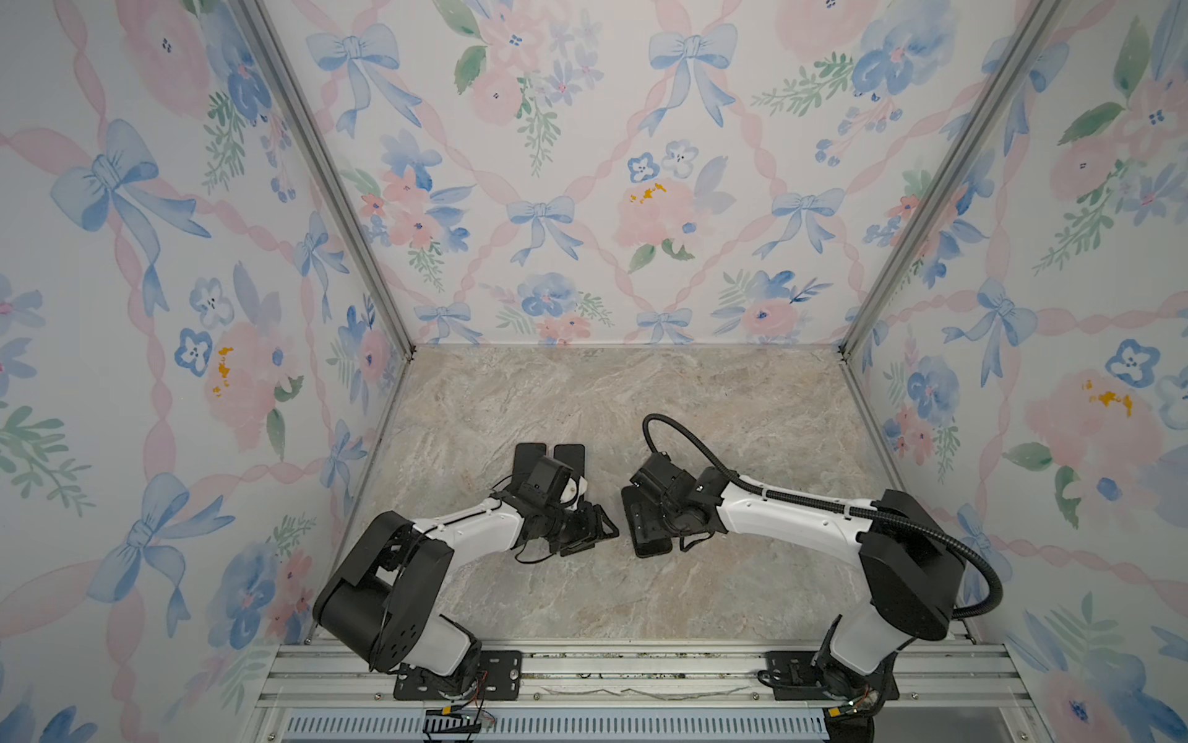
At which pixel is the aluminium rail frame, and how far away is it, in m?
(567, 691), 0.745 m
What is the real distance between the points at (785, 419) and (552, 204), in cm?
71.7
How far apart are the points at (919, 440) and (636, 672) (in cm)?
76.4
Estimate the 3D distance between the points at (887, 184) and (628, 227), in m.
0.53
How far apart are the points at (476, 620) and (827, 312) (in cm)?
107.2
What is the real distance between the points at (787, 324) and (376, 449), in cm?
107.7
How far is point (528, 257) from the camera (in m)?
1.07
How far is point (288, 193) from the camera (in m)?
0.81
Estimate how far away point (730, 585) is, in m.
0.85
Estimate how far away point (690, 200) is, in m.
0.96
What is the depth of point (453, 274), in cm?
109.1
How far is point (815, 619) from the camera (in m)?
0.82
